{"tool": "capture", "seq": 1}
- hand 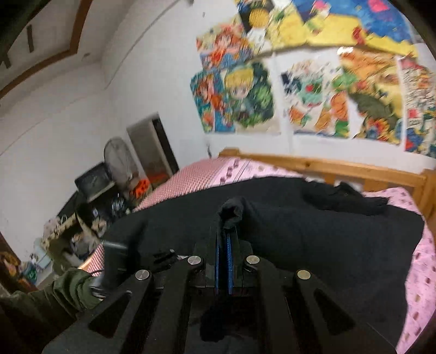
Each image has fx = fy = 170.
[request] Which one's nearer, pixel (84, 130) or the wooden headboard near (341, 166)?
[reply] wooden headboard near (341, 166)
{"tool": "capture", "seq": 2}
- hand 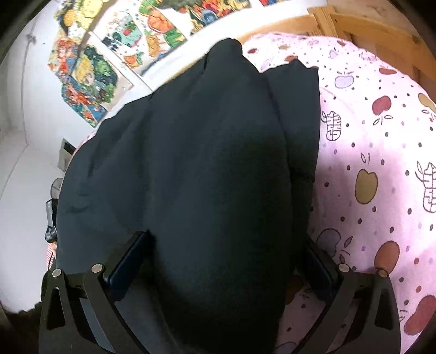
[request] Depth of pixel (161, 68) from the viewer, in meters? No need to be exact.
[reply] 0.51
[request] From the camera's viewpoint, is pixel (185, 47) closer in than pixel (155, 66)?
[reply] Yes
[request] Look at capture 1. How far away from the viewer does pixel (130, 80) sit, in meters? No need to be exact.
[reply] 1.32
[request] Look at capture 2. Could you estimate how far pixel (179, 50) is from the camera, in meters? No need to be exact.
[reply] 0.45
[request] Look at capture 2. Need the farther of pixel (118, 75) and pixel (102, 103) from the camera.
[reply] pixel (102, 103)
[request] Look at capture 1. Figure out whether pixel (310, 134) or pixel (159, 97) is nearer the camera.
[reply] pixel (310, 134)
